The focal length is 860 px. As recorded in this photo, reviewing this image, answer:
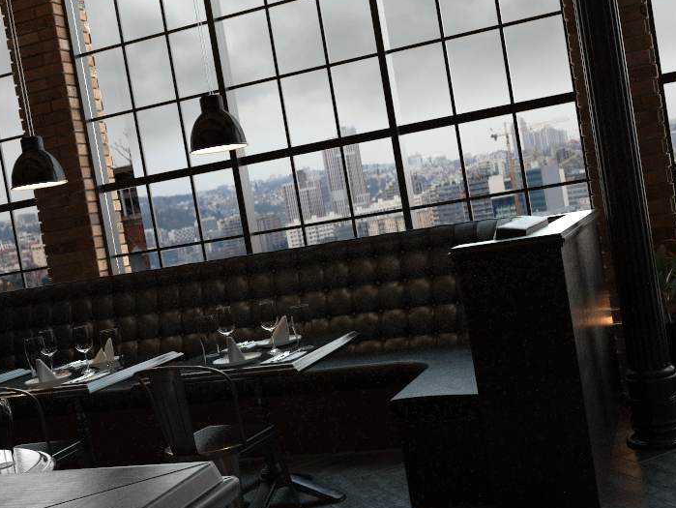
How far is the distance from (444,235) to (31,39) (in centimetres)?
364

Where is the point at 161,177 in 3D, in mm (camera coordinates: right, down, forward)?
(-1333, -579, 6543)

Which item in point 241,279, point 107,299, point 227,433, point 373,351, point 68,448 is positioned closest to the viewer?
point 227,433

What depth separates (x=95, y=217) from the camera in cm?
666

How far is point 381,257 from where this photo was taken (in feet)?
17.7

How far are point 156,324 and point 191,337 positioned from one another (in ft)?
0.99

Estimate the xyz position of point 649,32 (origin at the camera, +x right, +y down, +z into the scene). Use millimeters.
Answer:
(1858, -1321, 5061)

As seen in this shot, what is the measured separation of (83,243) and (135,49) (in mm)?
1525

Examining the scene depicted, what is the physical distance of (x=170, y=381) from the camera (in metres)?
3.63

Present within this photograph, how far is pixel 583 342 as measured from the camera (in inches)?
145

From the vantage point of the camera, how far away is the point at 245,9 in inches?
243

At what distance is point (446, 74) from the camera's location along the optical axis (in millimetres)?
5701

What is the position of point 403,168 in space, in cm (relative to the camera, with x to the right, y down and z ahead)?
(45, -58, 579)

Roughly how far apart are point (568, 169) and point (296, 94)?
6.47 ft

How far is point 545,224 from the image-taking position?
4164 millimetres

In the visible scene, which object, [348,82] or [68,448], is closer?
[68,448]

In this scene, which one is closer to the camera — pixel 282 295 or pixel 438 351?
pixel 438 351

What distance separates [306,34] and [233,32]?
572mm

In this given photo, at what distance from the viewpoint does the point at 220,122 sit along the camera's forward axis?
4.11 m

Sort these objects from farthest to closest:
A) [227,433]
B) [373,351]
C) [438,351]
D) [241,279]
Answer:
[241,279] → [373,351] → [438,351] → [227,433]

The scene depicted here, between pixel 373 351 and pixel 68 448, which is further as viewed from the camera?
pixel 373 351

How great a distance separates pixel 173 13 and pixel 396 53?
1.77m

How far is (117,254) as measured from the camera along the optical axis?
6.78 meters
